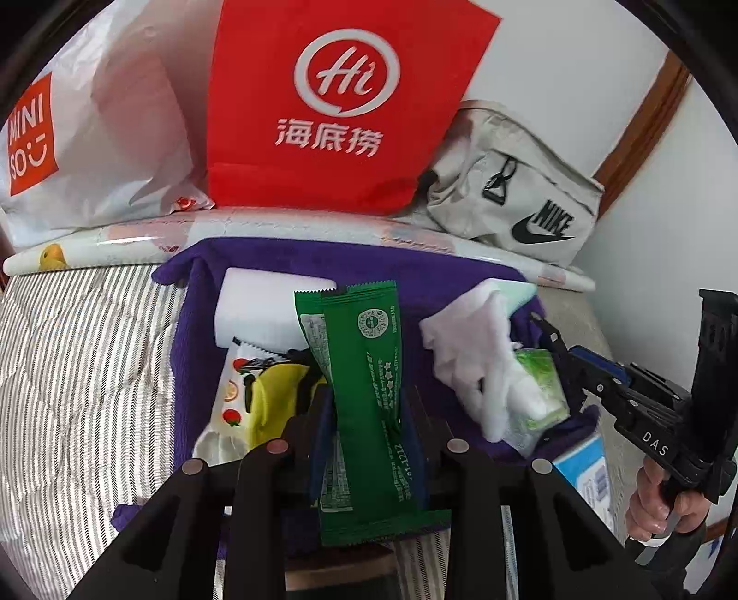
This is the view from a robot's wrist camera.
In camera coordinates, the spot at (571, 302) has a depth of 40.0cm.
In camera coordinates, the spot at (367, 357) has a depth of 11.5cm.
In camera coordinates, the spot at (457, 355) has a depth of 21.0cm.
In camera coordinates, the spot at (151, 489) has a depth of 11.7cm.
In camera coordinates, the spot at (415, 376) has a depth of 21.8cm.
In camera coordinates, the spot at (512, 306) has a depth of 22.2cm.
